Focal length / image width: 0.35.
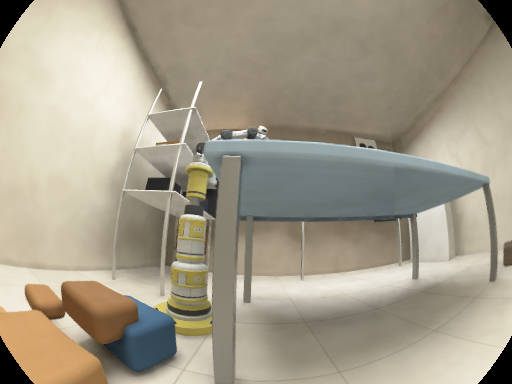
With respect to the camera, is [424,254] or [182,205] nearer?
[182,205]

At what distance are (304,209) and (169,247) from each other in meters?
2.491

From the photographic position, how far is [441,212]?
1.582 metres

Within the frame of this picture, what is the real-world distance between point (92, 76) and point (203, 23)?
4.330ft

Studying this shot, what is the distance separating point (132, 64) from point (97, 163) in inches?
51.41

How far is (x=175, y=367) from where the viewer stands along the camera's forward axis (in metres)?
0.328

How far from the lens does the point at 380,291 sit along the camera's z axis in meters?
1.104

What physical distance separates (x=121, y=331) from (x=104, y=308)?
3.44 inches

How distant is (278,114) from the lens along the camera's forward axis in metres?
2.894

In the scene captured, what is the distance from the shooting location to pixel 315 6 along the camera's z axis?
41.03 inches

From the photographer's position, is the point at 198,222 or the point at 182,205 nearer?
the point at 198,222

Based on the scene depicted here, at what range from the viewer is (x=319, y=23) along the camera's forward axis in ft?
4.083

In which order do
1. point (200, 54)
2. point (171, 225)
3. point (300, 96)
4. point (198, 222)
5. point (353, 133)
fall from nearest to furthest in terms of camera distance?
point (198, 222)
point (200, 54)
point (300, 96)
point (171, 225)
point (353, 133)

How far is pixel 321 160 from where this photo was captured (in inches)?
19.52

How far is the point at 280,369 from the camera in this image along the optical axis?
1.244 feet

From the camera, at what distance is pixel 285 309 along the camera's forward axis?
103.0 centimetres

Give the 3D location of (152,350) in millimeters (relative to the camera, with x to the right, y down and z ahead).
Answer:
(-312, 477, 312)

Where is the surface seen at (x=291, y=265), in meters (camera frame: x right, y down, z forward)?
(0.549, 1.138, 2.543)

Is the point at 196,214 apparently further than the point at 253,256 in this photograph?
No

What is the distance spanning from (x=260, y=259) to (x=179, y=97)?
9.599 feet

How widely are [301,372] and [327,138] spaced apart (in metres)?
3.568

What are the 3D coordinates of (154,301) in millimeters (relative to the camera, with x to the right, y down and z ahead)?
(-689, 743, 902)

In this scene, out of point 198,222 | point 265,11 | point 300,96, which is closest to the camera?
point 198,222
